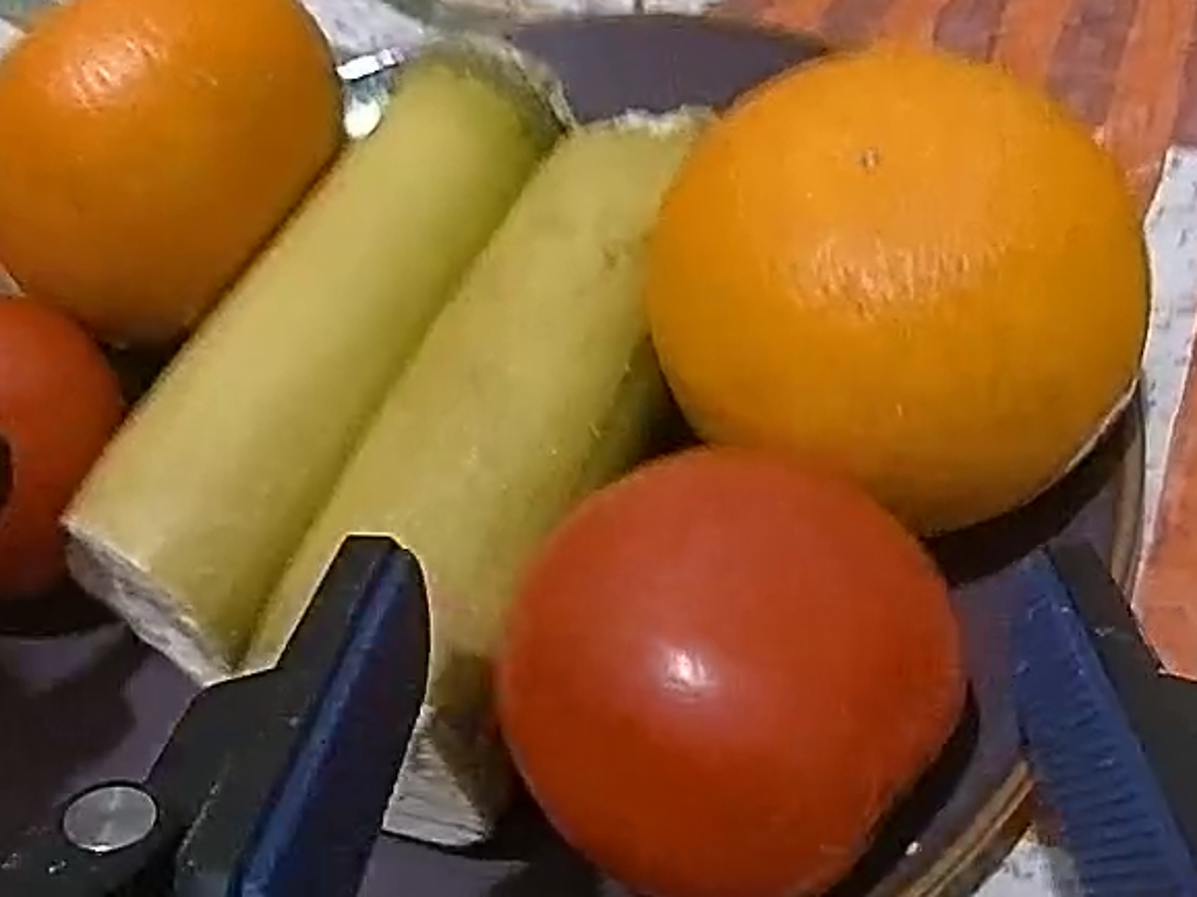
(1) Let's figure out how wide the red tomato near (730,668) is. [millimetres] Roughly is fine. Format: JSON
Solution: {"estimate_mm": 43}
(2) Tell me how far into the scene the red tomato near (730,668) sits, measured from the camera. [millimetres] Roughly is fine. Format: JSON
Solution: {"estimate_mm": 113}
